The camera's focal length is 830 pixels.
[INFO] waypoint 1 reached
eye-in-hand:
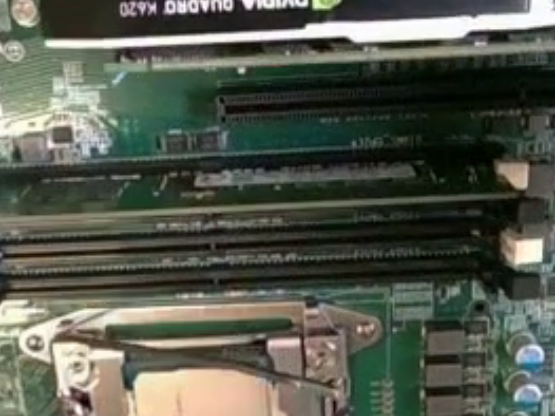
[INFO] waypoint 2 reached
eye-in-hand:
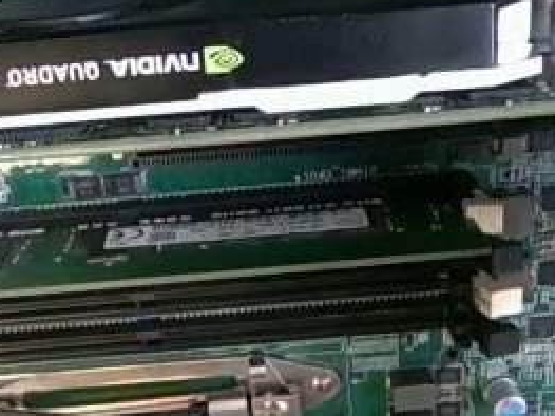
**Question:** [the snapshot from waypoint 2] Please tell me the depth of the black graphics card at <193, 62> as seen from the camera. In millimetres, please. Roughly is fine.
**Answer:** About 102 millimetres.

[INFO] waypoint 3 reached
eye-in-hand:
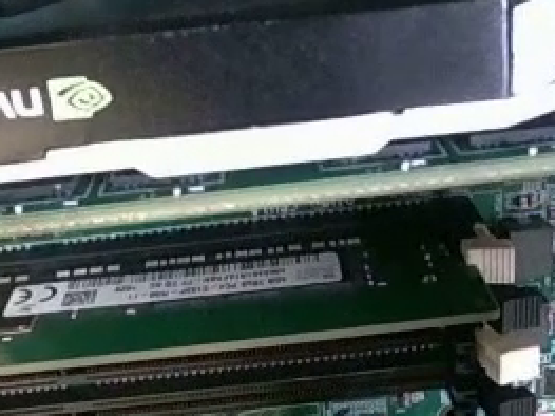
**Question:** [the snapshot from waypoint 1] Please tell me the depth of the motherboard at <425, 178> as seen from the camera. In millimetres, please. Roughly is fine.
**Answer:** That's 201 millimetres.

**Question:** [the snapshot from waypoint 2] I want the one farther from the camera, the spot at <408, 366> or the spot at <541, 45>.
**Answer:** The spot at <408, 366>, it's more distant.

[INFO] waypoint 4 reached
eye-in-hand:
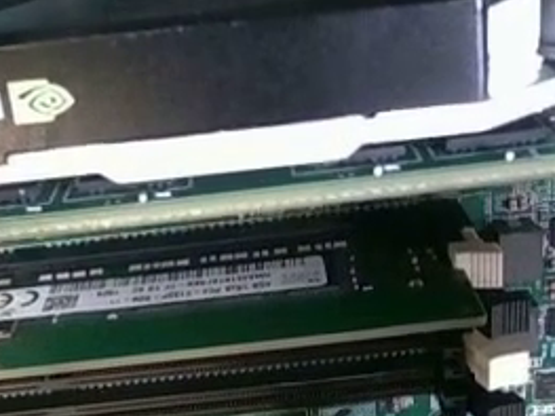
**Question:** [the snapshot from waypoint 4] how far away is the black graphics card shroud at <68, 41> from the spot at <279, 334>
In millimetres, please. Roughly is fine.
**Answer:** I get 66 millimetres.

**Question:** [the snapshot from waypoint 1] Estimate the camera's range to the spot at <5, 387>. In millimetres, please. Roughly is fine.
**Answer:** About 243 millimetres from the camera.

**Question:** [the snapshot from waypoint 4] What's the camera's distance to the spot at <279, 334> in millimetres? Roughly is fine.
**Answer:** That's 117 millimetres.

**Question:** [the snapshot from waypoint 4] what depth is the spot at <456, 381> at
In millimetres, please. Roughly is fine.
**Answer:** Somewhere near 150 millimetres.

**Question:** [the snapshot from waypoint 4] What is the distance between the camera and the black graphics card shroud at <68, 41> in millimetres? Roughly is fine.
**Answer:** That's 60 millimetres.

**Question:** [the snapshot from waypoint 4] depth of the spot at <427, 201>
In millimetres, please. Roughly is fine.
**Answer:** Maybe 147 millimetres.

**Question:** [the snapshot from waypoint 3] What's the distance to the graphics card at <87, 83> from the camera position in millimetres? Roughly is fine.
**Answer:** Roughly 63 millimetres.

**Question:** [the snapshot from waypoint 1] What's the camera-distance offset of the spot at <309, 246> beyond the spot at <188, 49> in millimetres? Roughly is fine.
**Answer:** About 82 millimetres.

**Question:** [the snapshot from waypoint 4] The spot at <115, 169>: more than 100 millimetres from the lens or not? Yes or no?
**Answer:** no

